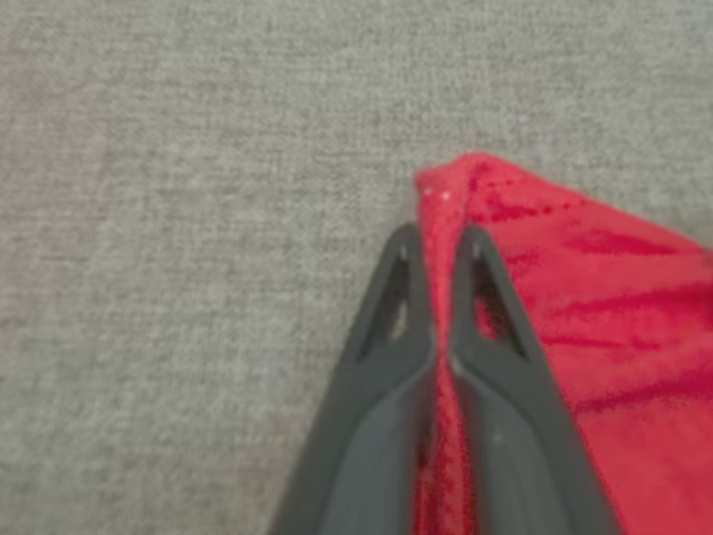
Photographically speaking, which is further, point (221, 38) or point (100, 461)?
point (221, 38)

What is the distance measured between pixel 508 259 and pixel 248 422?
39mm

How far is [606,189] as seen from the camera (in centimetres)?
10.6

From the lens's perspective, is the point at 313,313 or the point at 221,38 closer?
the point at 313,313

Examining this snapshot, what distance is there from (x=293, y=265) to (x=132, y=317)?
0.021 m

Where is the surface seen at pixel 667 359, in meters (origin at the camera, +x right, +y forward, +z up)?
(0.039, 0.088, -0.012)

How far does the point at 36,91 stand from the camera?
0.121 metres

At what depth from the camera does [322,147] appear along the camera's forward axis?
0.371 ft

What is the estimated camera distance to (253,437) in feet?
0.301

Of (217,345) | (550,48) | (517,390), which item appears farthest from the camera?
(550,48)

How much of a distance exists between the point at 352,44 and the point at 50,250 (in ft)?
0.188

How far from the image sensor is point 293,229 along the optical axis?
0.106 meters

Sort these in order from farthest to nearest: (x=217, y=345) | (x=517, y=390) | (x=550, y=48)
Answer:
(x=550, y=48) > (x=217, y=345) > (x=517, y=390)

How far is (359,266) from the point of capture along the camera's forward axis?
0.102 metres

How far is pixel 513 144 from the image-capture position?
0.112 meters

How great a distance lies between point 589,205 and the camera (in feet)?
0.334

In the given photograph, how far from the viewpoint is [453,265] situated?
9.4cm

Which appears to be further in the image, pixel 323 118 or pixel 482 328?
pixel 323 118

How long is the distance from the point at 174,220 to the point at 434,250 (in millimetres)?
38

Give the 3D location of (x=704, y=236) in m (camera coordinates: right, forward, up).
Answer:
(0.051, 0.101, 0.004)

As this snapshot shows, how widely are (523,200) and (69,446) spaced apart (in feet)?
0.215

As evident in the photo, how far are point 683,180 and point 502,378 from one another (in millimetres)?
52

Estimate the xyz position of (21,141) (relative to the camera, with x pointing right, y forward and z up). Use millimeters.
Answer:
(-50, 116, 19)
